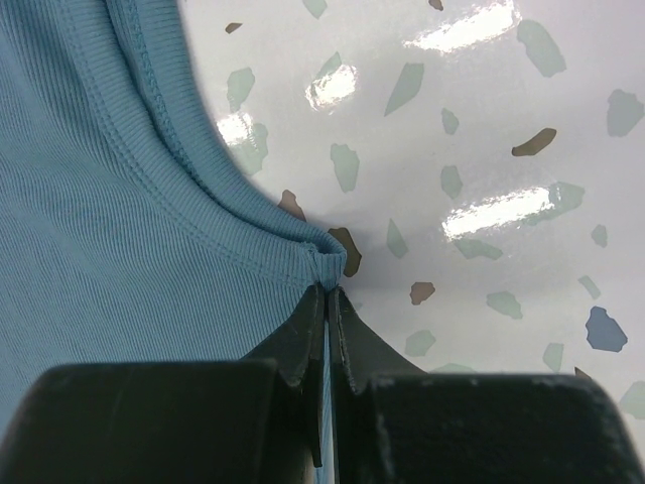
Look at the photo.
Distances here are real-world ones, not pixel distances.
How far off is the spot at 482,50 from the spot at 264,303?
~11.7cm
Check whether the spot at 147,356 lies at a greater depth than the spot at 449,99. (yes/no)
Yes
How far off is the spot at 482,50 from whoever took this picture?
~12.1cm
From the camera's point of view, which is nearer: the spot at 303,447 or the spot at 91,167?
The spot at 303,447
What is the direct line distance between the spot at 91,167 and the spot at 449,99?
~13.1cm
